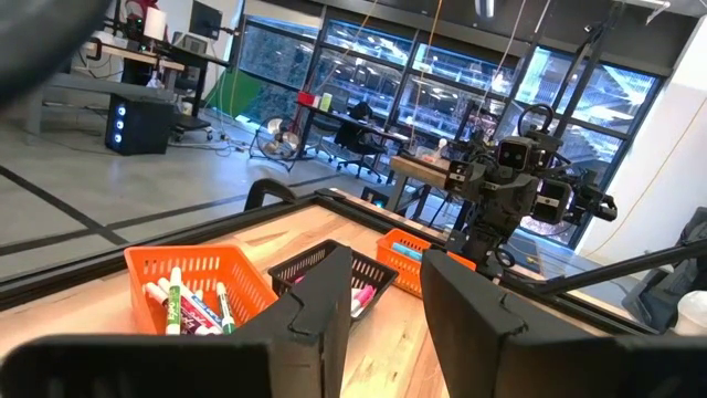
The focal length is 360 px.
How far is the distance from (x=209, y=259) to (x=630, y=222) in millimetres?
4494

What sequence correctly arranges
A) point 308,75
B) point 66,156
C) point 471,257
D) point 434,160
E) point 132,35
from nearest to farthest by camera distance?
point 471,257 < point 434,160 < point 66,156 < point 132,35 < point 308,75

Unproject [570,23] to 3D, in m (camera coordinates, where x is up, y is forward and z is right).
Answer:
(1.890, 3.744, 2.271)

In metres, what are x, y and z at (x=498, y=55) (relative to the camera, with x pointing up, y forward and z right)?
(1.650, 4.003, 1.609)

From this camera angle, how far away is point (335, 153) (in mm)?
4858

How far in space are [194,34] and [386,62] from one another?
217.3cm

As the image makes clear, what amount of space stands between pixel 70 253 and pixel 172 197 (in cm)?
100.1

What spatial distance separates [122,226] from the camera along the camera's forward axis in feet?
6.662

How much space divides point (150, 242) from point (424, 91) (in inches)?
168.46

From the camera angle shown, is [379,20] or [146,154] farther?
[379,20]

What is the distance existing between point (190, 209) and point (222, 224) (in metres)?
2.191

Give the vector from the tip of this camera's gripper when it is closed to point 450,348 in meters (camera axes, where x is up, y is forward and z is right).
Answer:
(-0.015, -0.027, 0.012)

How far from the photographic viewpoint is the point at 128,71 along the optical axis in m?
3.298

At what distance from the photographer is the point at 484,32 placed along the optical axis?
157.18 inches

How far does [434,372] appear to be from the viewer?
1.299 ft

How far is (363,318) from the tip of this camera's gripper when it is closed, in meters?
0.360

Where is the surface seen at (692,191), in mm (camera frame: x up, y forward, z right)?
(105, 3455, 3281)

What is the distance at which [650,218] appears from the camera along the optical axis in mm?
3613

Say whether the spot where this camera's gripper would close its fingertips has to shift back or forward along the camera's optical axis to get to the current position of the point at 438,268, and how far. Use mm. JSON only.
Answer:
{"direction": "back", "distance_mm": 19}

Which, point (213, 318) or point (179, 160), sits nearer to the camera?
point (213, 318)

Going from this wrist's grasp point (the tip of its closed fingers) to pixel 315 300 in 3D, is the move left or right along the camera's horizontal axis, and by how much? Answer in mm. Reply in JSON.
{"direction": "left", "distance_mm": 18}

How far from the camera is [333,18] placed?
15.048ft

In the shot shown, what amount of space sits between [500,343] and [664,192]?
4.661 m

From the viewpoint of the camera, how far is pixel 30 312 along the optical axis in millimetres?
302

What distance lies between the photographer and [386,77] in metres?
4.462

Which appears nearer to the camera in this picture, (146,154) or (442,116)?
(146,154)

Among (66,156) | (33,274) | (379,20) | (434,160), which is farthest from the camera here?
(379,20)
